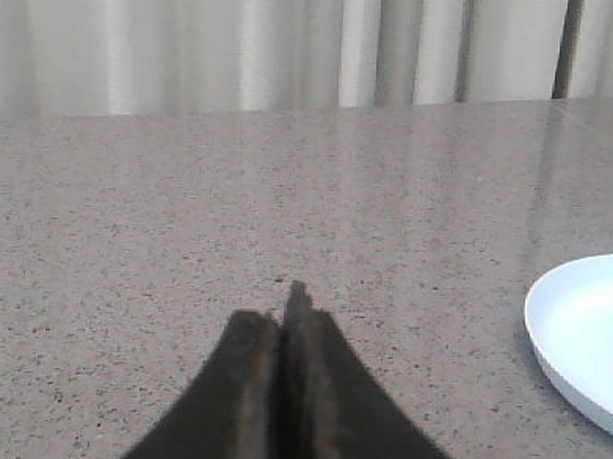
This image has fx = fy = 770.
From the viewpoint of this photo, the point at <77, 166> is 64.4 centimeters away.
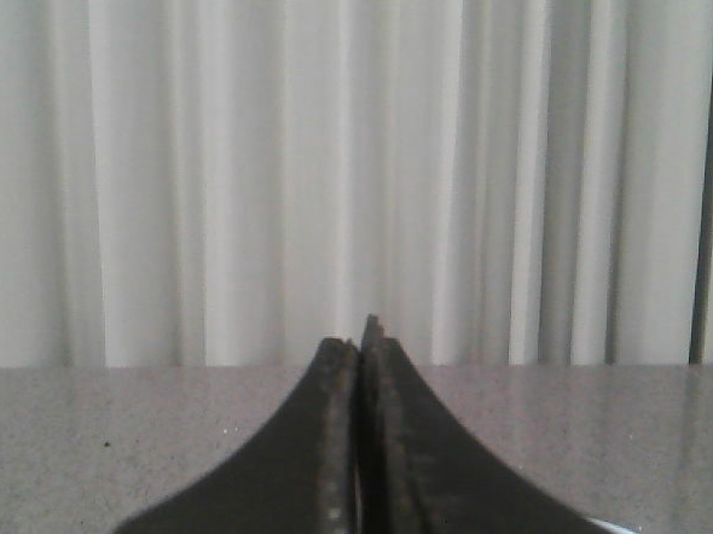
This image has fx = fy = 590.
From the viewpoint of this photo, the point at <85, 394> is 72.8 centimeters away.
